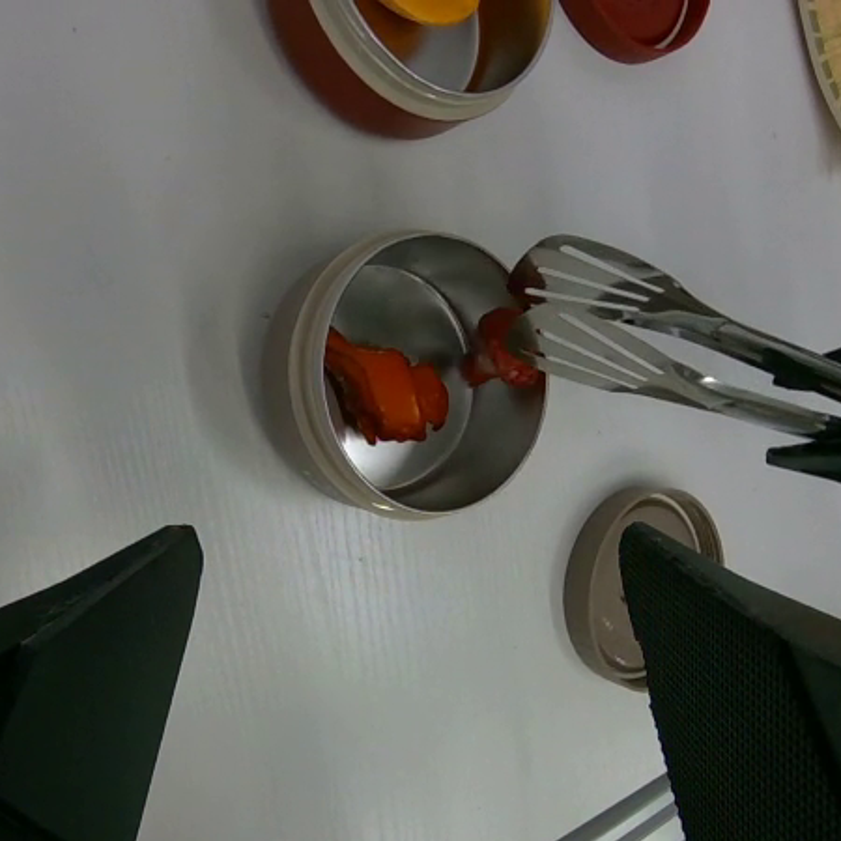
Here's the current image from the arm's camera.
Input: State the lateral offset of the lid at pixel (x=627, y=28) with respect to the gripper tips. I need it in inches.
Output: right by 5 in
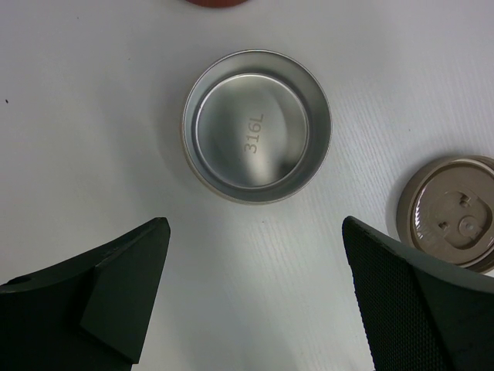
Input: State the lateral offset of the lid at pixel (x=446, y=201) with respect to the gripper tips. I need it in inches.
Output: right by 7 in
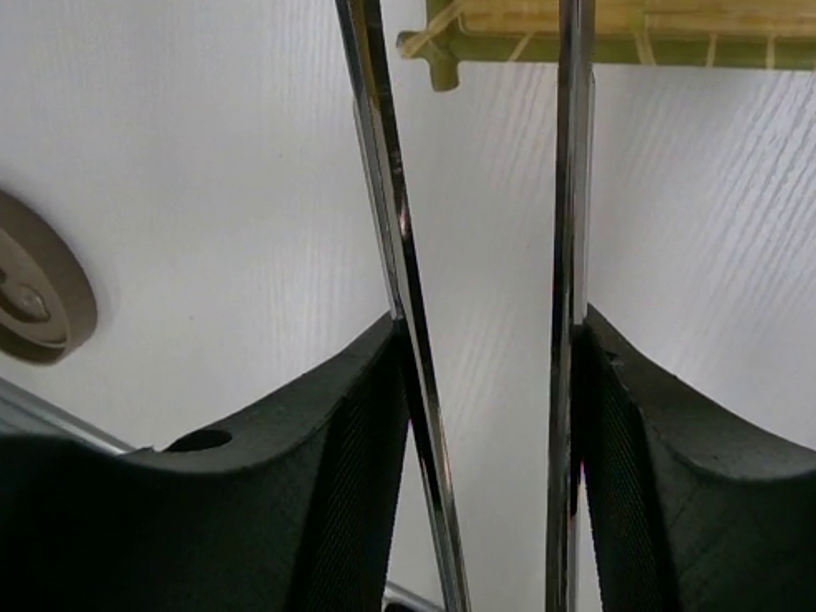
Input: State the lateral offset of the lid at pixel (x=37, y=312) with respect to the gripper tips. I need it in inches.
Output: left by 11 in
